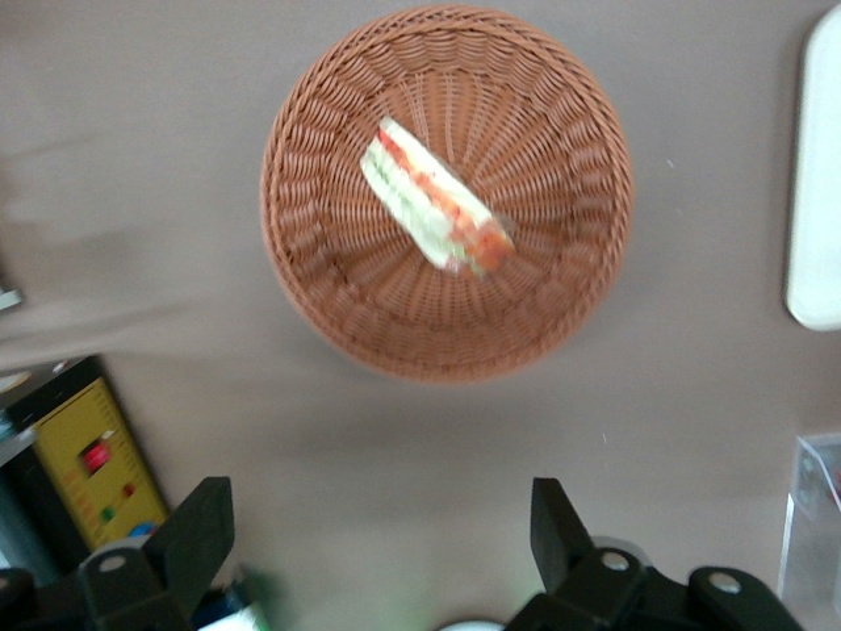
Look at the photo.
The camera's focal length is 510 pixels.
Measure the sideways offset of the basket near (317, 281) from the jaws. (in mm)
My estimate is 80 millimeters left.
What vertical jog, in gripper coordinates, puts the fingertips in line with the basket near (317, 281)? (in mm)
You'd move 40 millimeters up.
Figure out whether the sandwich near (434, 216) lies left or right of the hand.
It's right for the sandwich near (434, 216).
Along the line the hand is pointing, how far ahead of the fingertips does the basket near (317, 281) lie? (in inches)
Close to 11.6 inches.
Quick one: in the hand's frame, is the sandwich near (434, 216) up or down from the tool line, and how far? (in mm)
You'd move 92 millimeters up.
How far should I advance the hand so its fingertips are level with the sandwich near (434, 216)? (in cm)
Approximately 19.8 centimeters.
